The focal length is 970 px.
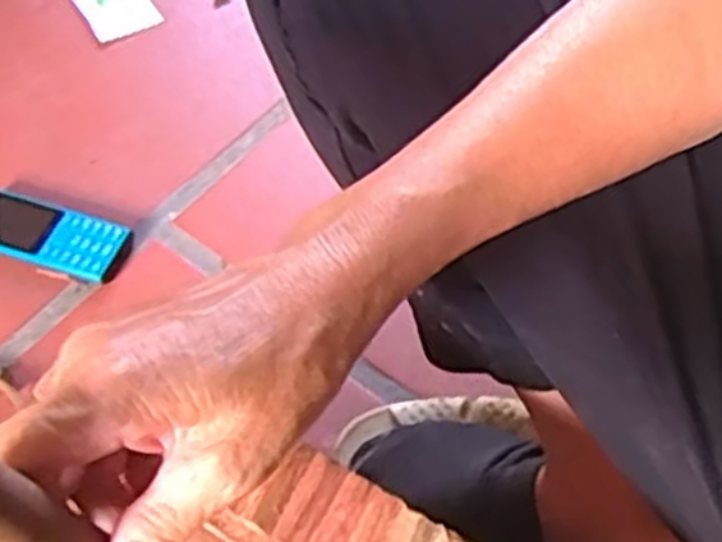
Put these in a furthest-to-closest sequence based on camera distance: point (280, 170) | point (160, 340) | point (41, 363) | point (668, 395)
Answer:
point (280, 170)
point (41, 363)
point (668, 395)
point (160, 340)

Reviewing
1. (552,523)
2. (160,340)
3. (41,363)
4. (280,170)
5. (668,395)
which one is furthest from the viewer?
(280,170)

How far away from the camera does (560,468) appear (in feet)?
1.725

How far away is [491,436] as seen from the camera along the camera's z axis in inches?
23.78

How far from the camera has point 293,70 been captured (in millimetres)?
409

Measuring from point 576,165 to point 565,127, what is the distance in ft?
0.046

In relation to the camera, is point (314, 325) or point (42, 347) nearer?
point (314, 325)

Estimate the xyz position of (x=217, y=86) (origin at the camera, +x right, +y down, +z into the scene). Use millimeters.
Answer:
(-123, -159, 844)

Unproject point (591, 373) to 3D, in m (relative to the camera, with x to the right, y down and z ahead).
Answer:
(0.096, 0.043, 0.403)

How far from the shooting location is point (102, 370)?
0.914 ft

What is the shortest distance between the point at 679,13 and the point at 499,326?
0.180 meters

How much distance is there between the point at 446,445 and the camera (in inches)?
23.68

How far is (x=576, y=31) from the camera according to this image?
34.4cm

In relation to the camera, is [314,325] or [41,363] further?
[41,363]

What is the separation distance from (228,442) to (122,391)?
0.035 meters

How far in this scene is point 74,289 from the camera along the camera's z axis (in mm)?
722

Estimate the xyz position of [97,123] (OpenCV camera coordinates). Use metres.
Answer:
(-0.219, -0.123, 0.816)

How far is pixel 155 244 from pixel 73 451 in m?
0.482

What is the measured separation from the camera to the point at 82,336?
29.1 cm

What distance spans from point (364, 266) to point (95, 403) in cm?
9.1

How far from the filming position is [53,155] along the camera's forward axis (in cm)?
79.9

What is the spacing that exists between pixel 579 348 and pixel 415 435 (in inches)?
9.10

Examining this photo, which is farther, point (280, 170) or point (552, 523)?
point (280, 170)
